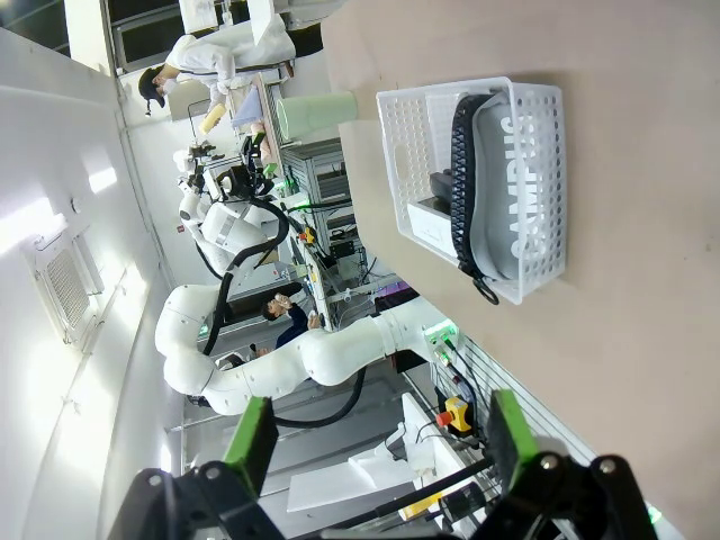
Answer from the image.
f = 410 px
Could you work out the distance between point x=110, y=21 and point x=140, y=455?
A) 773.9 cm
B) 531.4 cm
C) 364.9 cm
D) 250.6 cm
B
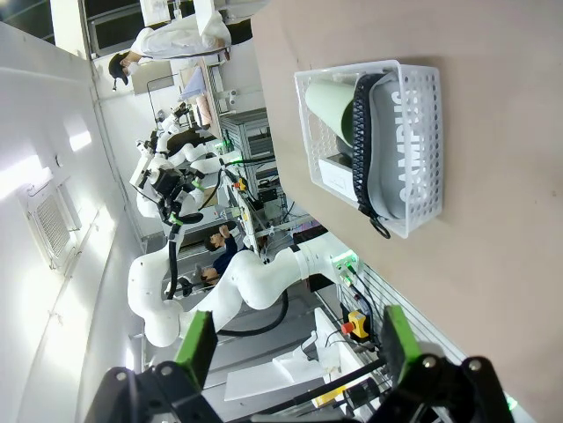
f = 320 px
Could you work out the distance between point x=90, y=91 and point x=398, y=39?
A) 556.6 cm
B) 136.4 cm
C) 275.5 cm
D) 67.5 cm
A
